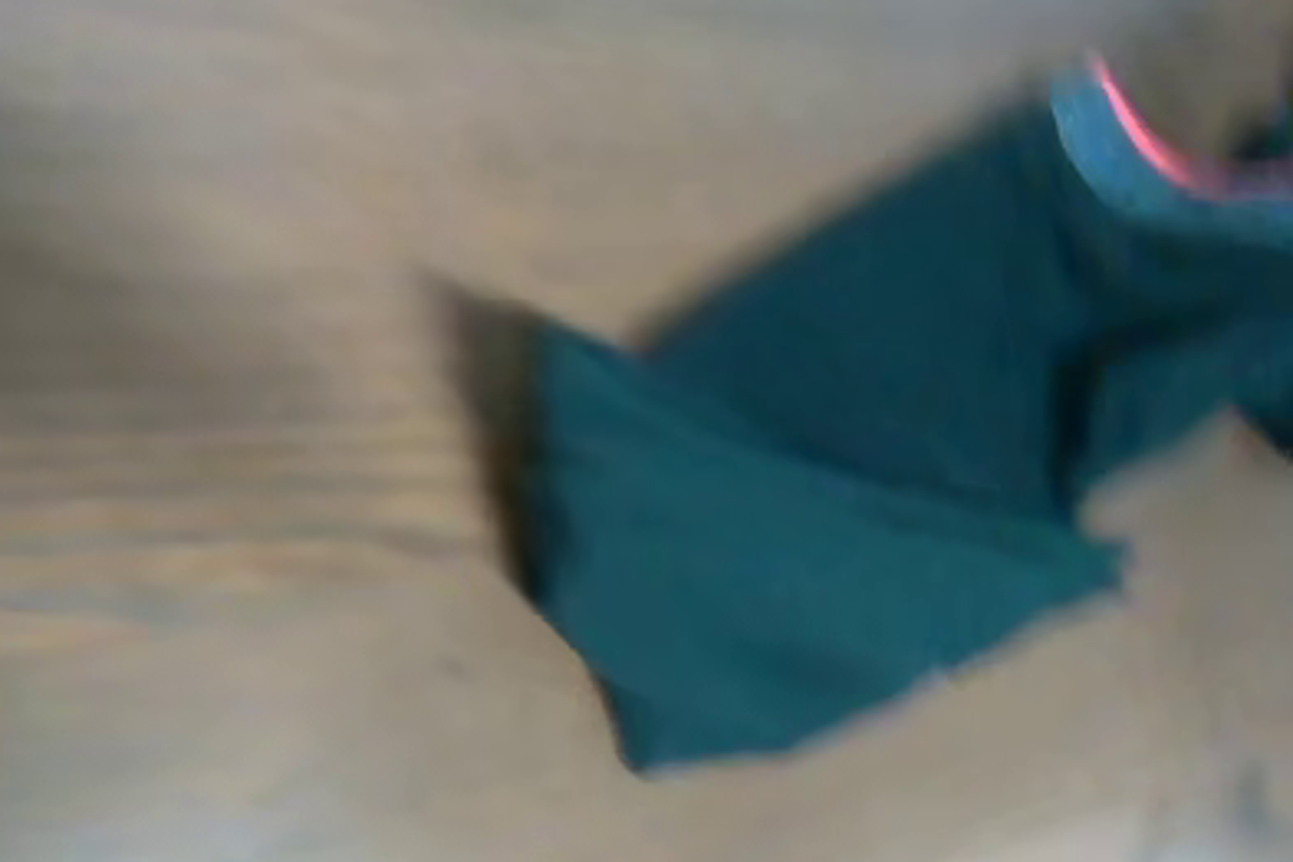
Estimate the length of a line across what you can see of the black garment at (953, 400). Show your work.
Actual size ≈ 18.9 cm
Edges: (858, 210), (1057, 607)
Size in pixels = √((1057 − 858)² + (607 − 210)²) = 444 px
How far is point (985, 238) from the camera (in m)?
0.483
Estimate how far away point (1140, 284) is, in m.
0.492
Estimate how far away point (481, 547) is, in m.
0.349
